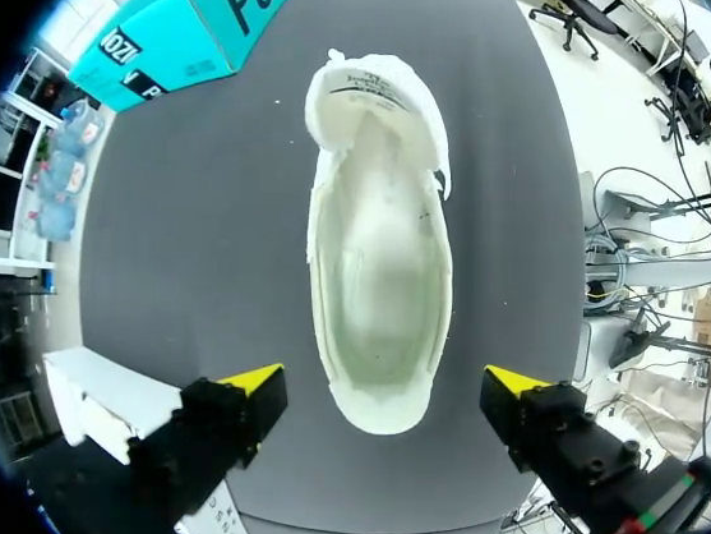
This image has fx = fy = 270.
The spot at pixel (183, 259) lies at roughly 240 millimeters from the camera.
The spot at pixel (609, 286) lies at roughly 664 millimeters from the camera.
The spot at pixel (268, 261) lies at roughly 234 millimeters from the camera.
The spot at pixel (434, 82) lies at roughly 238 millimeters from the camera.
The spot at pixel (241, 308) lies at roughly 233 millimeters from the camera.
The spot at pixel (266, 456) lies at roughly 224 millimeters from the camera.
